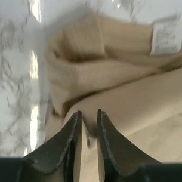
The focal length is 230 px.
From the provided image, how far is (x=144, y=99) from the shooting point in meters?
0.18

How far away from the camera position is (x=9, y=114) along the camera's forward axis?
19.1cm

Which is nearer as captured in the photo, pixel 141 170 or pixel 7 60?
pixel 141 170

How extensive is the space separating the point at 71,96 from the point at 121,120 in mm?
40

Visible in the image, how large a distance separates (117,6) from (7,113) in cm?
12.0

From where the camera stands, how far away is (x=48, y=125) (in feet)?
0.68

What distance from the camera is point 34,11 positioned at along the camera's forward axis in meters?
0.15

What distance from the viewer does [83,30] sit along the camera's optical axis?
0.16m

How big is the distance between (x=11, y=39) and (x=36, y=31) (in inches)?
0.68

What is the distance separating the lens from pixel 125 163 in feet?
0.23

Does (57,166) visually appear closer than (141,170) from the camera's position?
No

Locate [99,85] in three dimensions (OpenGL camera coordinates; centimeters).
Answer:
(0.7, 0.5, -17.7)

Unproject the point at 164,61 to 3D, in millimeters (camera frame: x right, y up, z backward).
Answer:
(69, 28, -220)

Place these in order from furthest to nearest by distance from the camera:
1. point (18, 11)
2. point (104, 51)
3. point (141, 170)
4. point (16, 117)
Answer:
point (16, 117)
point (104, 51)
point (18, 11)
point (141, 170)

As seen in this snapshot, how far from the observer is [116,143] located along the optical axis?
9.1 centimetres

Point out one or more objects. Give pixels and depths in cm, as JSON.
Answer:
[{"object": "tan t-shirt", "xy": [165, 102], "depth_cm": 18.7}]

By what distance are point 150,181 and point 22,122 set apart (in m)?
0.18

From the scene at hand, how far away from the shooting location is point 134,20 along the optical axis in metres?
0.19
